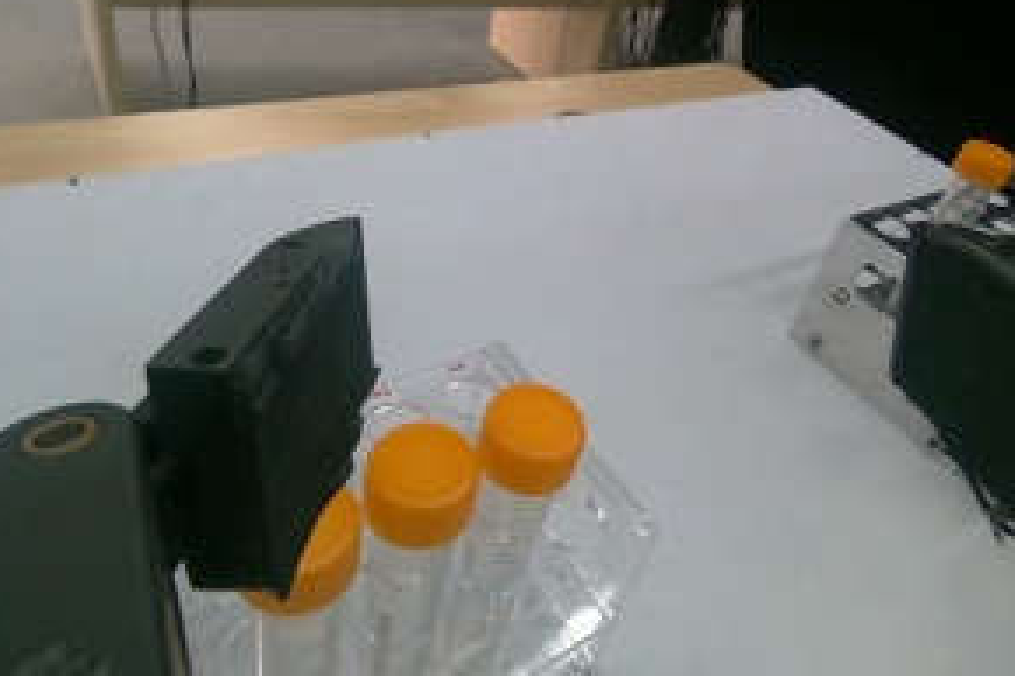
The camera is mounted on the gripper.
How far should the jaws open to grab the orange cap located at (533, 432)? Around 0.7 inches.
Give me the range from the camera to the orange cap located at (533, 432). Around 5.8 inches.
